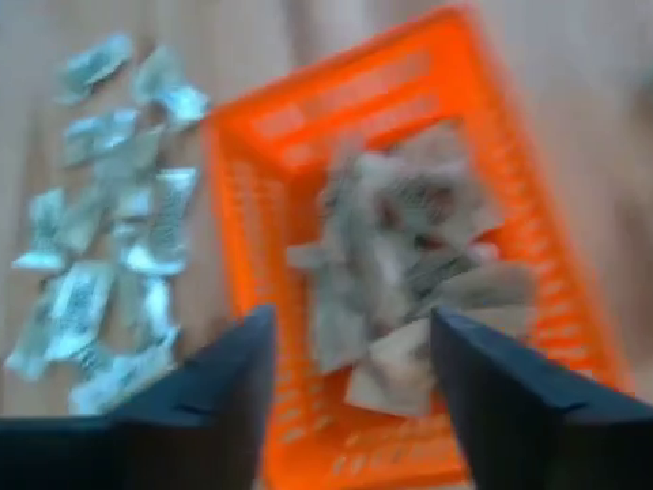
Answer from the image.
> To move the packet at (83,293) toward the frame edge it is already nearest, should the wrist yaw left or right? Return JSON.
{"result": "right"}
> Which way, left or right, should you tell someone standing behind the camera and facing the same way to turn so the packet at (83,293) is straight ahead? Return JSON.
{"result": "left"}
